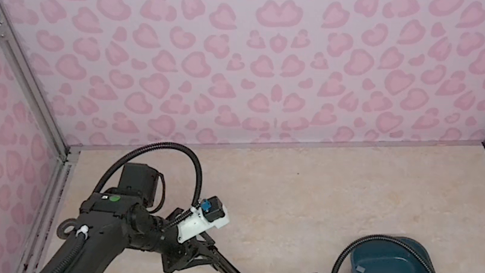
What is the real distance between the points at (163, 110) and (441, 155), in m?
0.75
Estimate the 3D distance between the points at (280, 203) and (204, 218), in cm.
40.6
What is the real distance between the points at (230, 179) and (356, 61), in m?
0.43
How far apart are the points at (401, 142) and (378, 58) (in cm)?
29.3
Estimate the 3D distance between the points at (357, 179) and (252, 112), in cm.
32.4
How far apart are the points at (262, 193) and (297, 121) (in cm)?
22.4
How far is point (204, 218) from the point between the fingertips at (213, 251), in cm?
13.0
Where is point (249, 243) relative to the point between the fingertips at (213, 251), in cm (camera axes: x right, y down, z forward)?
6.6, 1.0, 19.4
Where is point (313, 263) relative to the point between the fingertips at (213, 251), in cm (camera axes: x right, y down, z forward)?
21.1, 5.0, 16.4
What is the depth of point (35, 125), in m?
1.16
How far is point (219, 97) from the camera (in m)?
1.14
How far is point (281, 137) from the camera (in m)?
1.26
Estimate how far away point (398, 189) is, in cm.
114.0
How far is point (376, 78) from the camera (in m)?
1.11
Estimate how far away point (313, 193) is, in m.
1.14
